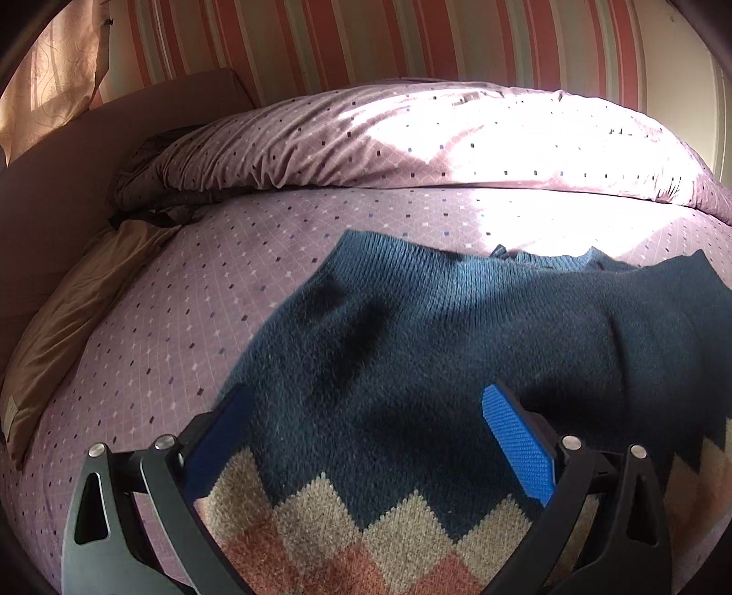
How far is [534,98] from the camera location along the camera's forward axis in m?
0.432

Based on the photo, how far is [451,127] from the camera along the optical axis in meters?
0.391

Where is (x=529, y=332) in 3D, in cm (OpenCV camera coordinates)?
(10.8, 2.1, 16.5)

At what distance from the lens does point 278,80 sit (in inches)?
43.36

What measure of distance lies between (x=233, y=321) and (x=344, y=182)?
325 millimetres

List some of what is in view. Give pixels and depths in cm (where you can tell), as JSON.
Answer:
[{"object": "tan pillow", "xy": [59, 321]}, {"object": "dark blue knit sweater", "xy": [412, 348], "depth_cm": 17.0}, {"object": "bunched duvet", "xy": [412, 137], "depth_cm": 40.7}, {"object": "pink dotted sheet", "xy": [229, 275], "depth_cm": 36.0}]

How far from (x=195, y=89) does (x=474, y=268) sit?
4.708ft

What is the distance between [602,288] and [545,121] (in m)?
0.406

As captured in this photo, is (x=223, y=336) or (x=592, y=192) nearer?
(x=223, y=336)

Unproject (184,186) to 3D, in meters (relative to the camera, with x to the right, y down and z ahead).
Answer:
(-0.454, -0.286, 0.553)

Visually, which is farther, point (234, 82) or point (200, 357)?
point (234, 82)

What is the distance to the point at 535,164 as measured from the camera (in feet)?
1.200

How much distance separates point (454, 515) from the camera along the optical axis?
4.11 inches

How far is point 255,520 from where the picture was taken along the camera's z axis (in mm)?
106

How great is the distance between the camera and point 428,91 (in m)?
0.436

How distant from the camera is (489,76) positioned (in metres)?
0.906

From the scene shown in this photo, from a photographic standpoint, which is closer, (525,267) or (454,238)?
(525,267)

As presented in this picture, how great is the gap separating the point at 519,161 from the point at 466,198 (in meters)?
0.121
